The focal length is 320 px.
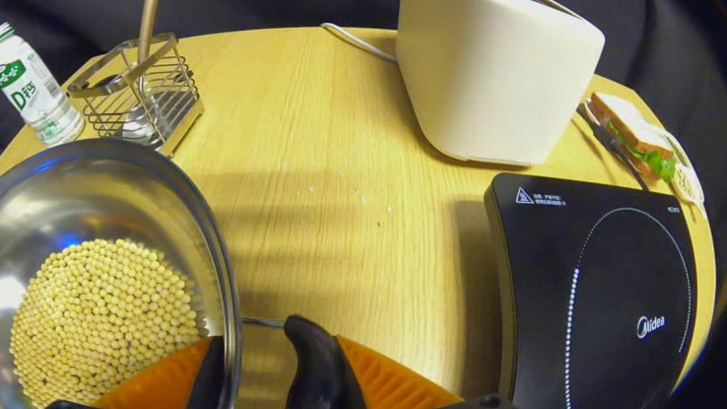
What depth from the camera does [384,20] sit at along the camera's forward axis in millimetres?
530

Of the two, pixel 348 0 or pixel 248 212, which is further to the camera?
pixel 348 0

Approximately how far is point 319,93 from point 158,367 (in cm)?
32.9

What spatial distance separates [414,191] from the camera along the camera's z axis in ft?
0.847

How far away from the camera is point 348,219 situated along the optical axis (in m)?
0.239

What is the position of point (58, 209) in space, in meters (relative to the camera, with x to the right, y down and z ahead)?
(-0.224, 0.004, 0.158)

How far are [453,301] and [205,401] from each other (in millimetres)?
169

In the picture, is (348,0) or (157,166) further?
(348,0)

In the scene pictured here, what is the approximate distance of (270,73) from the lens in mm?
363

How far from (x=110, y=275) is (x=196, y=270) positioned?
7.4 centimetres

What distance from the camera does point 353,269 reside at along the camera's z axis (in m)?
0.214

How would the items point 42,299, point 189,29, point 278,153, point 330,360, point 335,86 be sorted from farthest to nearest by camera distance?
point 189,29 > point 335,86 > point 278,153 > point 42,299 > point 330,360

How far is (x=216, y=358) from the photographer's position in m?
0.104

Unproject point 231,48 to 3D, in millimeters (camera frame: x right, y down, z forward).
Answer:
(-187, -280, 413)

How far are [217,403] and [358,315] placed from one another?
11.8 centimetres

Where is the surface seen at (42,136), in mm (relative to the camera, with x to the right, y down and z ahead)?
(-374, -100, 228)

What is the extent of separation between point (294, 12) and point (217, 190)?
472 mm

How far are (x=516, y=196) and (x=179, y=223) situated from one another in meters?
0.213

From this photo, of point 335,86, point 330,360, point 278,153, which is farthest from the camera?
point 335,86

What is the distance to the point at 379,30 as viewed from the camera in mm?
454

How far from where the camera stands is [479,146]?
25.2cm

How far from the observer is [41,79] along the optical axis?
184 mm

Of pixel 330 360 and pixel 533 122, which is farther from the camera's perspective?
pixel 533 122
